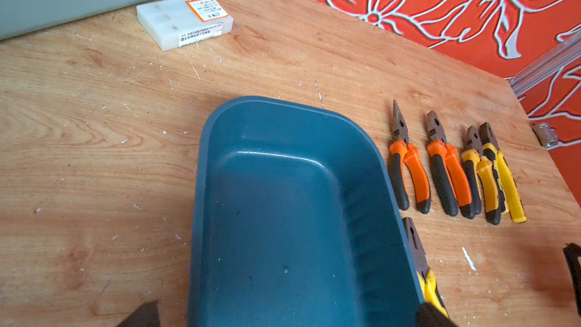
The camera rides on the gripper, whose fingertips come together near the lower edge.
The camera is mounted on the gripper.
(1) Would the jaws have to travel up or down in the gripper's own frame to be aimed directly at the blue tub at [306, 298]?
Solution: down
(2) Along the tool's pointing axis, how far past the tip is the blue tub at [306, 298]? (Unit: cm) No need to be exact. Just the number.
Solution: 9
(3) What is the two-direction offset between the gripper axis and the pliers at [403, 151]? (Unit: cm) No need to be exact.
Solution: 16 to the right / 4 down
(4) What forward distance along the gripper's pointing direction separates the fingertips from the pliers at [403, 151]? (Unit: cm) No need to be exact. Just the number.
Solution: 25
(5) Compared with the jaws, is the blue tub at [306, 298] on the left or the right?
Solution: right
